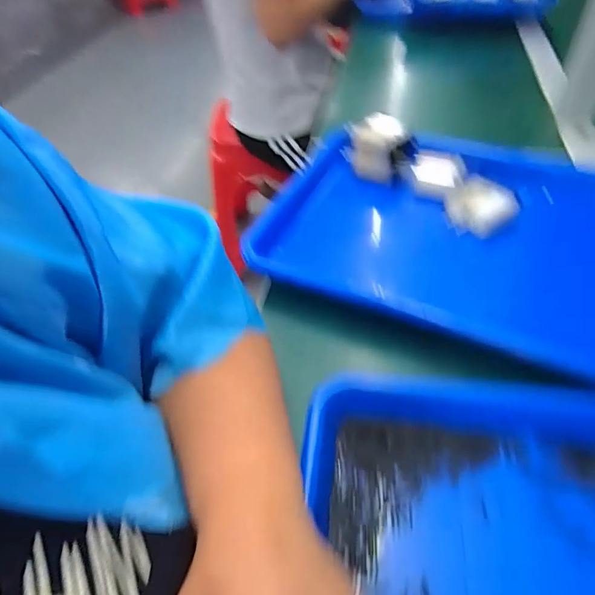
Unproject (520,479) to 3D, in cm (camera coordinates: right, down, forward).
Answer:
(13.3, 10.9, 26.0)

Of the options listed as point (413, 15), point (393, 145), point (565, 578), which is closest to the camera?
point (565, 578)

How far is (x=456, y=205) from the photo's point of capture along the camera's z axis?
0.414m

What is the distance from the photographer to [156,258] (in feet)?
0.790

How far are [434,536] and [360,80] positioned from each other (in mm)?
963

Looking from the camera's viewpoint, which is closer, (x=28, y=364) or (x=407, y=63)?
(x=28, y=364)

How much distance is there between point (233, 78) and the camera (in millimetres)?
1009

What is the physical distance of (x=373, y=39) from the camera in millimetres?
889

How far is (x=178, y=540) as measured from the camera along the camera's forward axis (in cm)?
19.3

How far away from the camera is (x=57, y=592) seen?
0.152 m

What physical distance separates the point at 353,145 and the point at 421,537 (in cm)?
37.5

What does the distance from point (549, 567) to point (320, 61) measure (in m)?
0.957

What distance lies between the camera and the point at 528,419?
274mm

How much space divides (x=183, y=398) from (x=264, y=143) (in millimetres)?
886

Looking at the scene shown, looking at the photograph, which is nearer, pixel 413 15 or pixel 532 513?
pixel 532 513

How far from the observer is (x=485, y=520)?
0.249 meters

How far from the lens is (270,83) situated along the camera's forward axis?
94.8 cm

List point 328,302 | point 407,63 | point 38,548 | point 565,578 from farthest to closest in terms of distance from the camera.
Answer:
point 407,63 > point 328,302 > point 565,578 > point 38,548

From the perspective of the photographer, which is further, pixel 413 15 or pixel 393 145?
pixel 413 15

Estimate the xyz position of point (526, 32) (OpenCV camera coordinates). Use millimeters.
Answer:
(394, -456, 748)

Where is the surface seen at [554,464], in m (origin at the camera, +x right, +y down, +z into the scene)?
(0.155, 0.101, 0.263)

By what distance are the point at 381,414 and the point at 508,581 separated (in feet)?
0.357

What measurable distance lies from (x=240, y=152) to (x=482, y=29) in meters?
0.584
